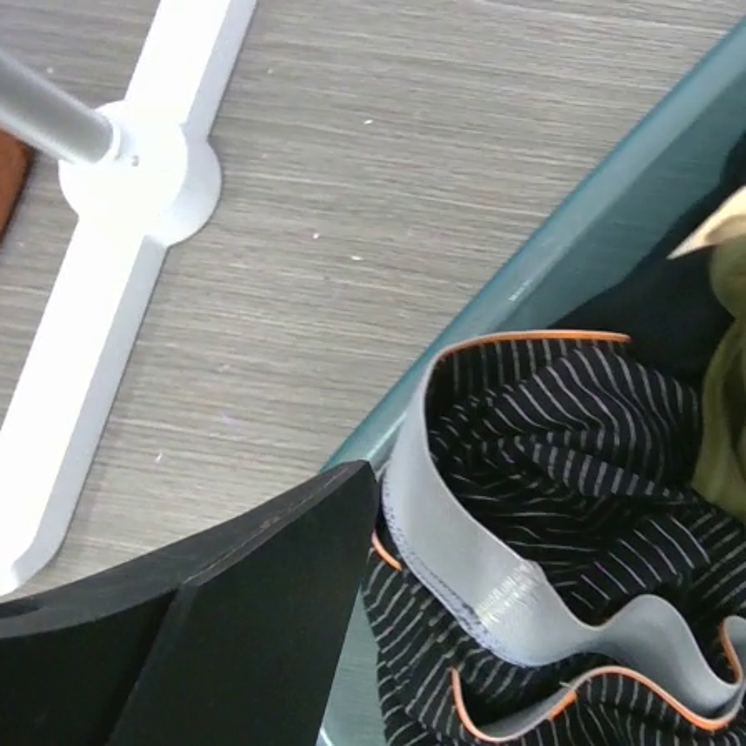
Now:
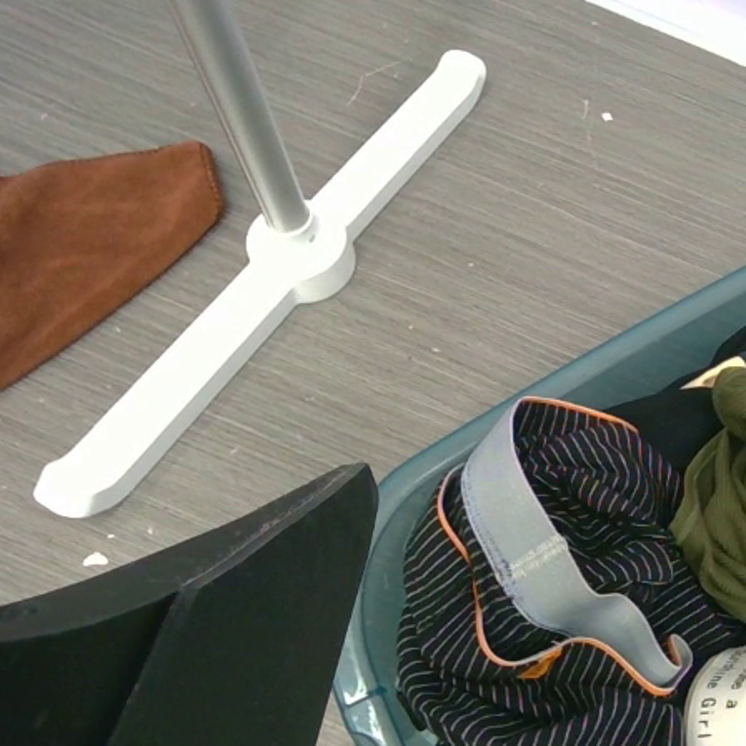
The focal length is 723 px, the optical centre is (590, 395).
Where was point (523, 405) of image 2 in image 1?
[448, 356]
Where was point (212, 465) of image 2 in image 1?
[141, 481]
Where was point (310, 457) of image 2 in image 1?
[247, 441]
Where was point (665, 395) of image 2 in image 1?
[656, 265]
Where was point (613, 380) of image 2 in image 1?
[574, 270]
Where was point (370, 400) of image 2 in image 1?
[295, 349]
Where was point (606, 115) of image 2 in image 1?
out of view
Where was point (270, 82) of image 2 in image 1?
out of view
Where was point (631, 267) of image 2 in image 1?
[586, 56]
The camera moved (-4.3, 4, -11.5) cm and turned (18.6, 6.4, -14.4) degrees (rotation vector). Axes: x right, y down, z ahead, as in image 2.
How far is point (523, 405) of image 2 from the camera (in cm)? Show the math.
Match in image 1: (448, 356)
Lens distortion: small
With the camera's turn undone = (448, 356) rotated by (-18.6, -6.4, 14.4) degrees = (341, 548)
Parallax in x = 341 - 523 = -182 px
Pixels from centre = 341 - 590 = -249 px
Depth = (focal length * move right - pixels from centre * move ahead) / parallax = (723 * (-4.3) - (-249) * (-11.5)) / (-182) = (-3108.9 - 2863.5) / (-182) = -5972.4 / (-182) = 32.8 cm
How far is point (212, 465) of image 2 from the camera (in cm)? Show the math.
Match in image 1: (141, 481)
Lens distortion: small
With the camera's turn undone = (141, 481) rotated by (-18.6, -6.4, 14.4) degrees = (-60, 603)
Parallax in x = -60 - 212 = -272 px
Pixels from centre = -60 - 590 = -650 px
Depth = (focal length * move right - pixels from centre * move ahead) / parallax = (723 * (-4.3) - (-650) * (-11.5)) / (-272) = (-3108.9 - 7475) / (-272) = -10583.9 / (-272) = 38.9 cm
